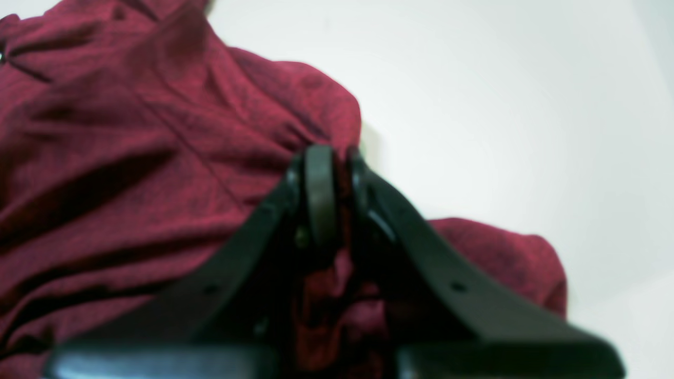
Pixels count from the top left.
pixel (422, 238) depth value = 73 mm.
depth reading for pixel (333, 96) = 135 mm.
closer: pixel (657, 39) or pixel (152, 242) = Pixel (152, 242).
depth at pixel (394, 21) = 167 mm.
